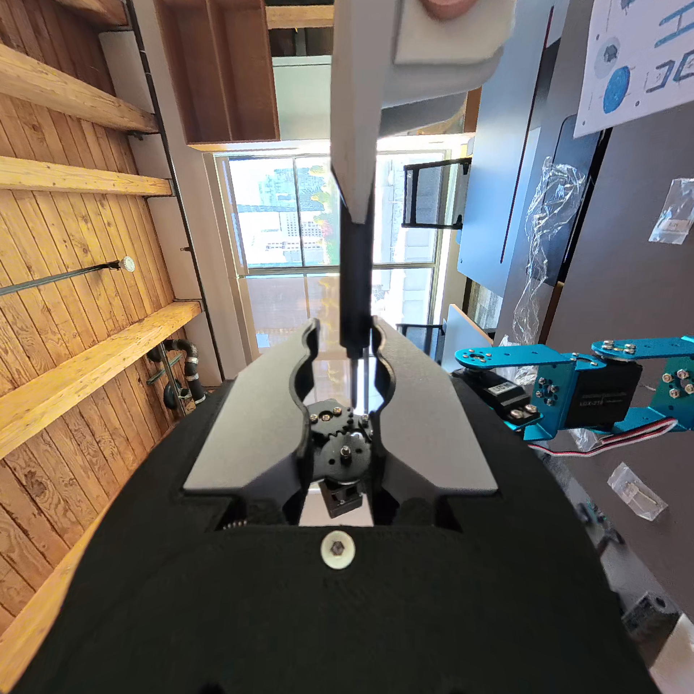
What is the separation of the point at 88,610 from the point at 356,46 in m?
0.144

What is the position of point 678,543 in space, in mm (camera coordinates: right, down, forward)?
(369, 219, 324)

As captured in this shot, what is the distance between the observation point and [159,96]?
2.527m

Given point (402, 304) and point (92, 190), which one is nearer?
point (92, 190)

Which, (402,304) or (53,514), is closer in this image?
(53,514)

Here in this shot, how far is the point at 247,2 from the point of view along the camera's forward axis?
2.228 m

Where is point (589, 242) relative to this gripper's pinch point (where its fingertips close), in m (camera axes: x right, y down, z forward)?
(0.364, -0.142, 0.283)

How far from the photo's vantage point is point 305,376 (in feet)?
0.340

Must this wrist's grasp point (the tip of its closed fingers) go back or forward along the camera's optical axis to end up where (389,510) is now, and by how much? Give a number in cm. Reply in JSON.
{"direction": "back", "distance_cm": 2.3}

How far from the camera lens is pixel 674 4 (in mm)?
309

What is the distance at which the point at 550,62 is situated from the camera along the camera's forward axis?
1065mm

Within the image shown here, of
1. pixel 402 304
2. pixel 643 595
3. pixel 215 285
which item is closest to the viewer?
pixel 643 595

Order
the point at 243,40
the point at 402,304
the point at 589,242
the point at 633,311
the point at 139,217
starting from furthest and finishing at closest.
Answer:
the point at 402,304, the point at 139,217, the point at 243,40, the point at 589,242, the point at 633,311

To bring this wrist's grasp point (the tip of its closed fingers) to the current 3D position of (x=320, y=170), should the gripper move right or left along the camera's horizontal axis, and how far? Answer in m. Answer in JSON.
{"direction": "left", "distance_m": 0.282}

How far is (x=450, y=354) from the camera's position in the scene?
7.235 ft

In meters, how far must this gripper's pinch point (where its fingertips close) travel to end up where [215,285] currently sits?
3.606

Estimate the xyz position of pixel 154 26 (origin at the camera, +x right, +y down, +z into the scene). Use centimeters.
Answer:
(-154.2, -256.3, 233.2)

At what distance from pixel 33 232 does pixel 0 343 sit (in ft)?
2.449

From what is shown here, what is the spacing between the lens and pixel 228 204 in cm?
314.1

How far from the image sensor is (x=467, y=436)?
0.075m

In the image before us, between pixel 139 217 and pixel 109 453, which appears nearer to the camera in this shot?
pixel 109 453

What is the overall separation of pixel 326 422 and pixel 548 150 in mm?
648

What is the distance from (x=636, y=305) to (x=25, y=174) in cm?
257.5

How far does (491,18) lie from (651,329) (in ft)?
1.369

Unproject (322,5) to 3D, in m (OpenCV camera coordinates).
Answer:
(-0.180, -2.484, 2.116)

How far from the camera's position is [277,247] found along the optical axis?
3463mm

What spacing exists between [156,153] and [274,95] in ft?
4.347
